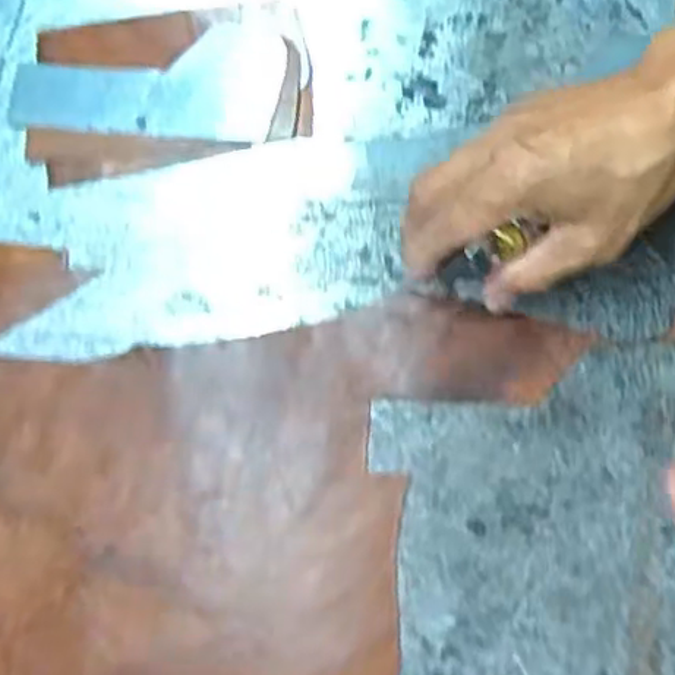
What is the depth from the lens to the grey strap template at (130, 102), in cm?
45.4
